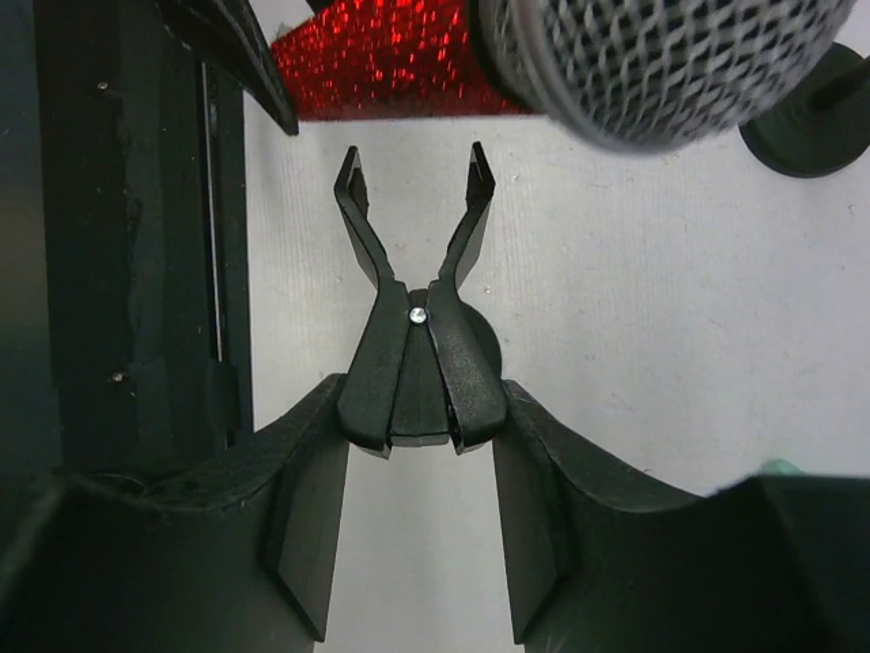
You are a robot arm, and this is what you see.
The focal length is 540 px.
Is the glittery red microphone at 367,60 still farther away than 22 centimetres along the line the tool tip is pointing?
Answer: no
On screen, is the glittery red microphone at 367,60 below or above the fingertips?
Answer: above
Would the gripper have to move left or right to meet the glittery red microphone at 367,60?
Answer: left
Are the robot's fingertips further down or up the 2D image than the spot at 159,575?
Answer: up
